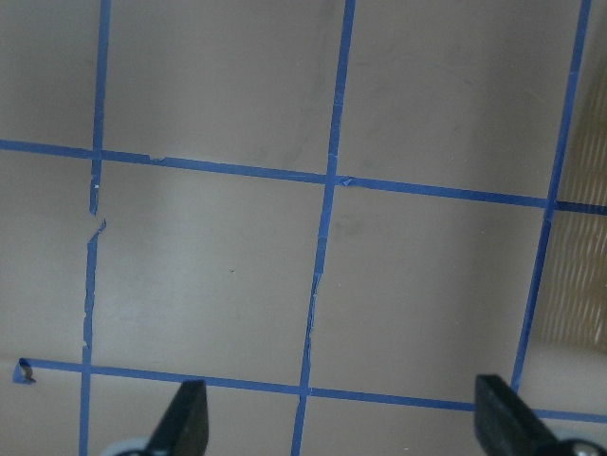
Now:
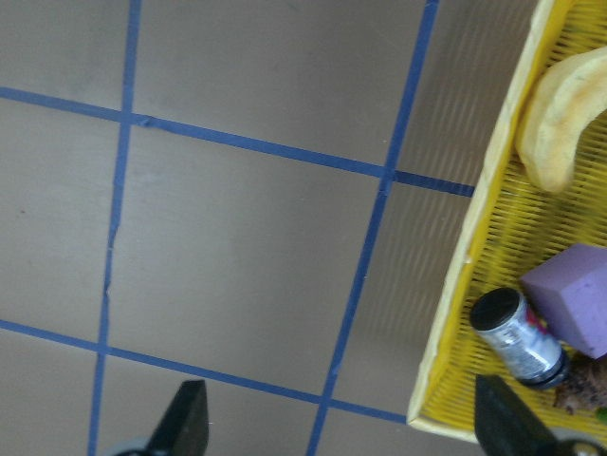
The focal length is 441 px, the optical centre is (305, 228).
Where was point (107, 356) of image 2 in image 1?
[309, 397]
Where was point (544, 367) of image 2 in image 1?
out of view
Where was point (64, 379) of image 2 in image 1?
[262, 428]
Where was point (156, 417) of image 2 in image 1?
[351, 453]
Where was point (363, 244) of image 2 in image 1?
[534, 265]
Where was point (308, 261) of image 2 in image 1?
[489, 285]
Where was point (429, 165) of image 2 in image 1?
[582, 194]
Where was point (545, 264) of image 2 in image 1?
out of view
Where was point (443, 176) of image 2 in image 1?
[594, 201]
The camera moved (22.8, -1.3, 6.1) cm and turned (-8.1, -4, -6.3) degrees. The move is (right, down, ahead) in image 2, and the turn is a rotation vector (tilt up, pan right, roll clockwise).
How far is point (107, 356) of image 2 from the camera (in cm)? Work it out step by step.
In image 1: (309, 397)
Lens distortion: small
With the camera's turn undone = (309, 397) rotated by (8.1, 4, 6.3) degrees = (325, 330)
Disparity in x = 325 - 107 = 218 px
Pixels from centre = 325 - 305 = 20 px
Depth = (focal length × move right - pixels from centre × move ahead) / disparity = (441 × 22.8 - 20 × 6.1) / 218 = (10054.8 - 122) / 218 = 9932.8 / 218 = 45.6 cm
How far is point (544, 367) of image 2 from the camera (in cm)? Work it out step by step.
In image 1: out of view, so can't triangulate
Depth ≈ 36.5 cm
